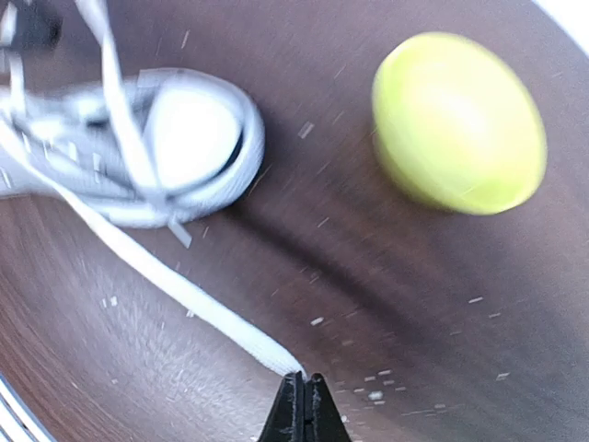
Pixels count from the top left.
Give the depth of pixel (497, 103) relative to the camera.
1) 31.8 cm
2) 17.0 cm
2) 17.0 cm
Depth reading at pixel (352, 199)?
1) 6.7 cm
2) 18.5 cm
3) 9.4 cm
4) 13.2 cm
2) 18.5 cm
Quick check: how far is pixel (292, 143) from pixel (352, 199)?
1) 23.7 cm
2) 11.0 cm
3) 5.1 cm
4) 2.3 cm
3) 5.1 cm
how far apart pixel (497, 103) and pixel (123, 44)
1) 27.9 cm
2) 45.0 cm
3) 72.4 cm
1) 27.9 cm
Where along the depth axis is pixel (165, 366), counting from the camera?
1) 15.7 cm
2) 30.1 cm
1) 15.7 cm
